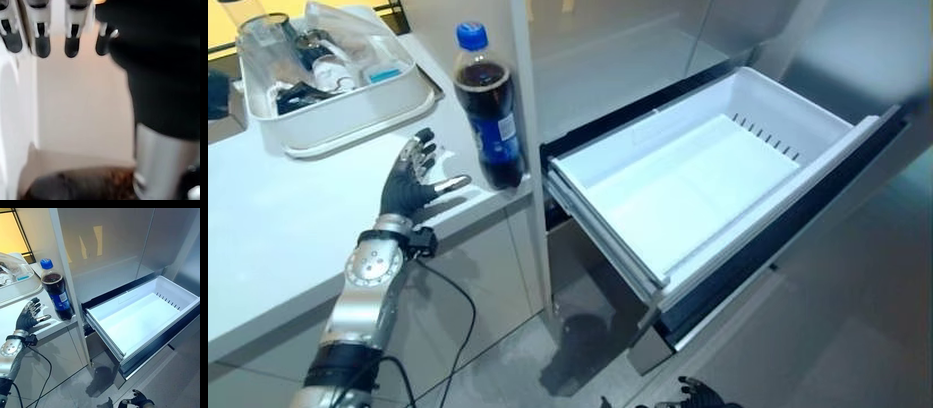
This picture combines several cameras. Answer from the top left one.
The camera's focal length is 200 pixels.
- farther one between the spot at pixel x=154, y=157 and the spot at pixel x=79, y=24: spot at pixel x=79, y=24
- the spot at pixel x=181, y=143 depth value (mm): 70
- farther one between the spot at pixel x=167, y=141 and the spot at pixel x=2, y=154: spot at pixel x=2, y=154
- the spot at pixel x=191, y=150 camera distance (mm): 71
